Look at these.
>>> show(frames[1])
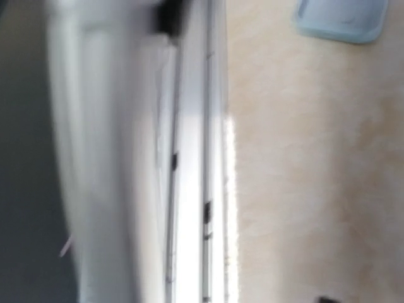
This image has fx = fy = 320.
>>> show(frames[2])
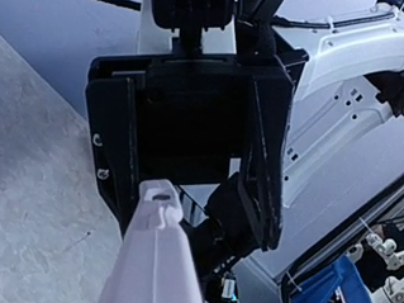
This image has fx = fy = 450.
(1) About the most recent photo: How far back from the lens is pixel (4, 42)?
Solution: 64.9 cm
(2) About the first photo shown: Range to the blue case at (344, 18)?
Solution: 25.7 cm
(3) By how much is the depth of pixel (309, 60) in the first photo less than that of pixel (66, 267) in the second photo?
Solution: 15.4 cm
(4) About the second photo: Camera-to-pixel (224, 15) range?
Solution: 18.5 cm
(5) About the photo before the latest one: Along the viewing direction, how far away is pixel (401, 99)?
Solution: 21.9 cm
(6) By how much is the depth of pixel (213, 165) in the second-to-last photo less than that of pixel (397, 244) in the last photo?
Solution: 100.2 cm
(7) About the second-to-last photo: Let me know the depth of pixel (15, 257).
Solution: 29.2 cm
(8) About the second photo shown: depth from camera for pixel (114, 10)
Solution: 71.9 cm
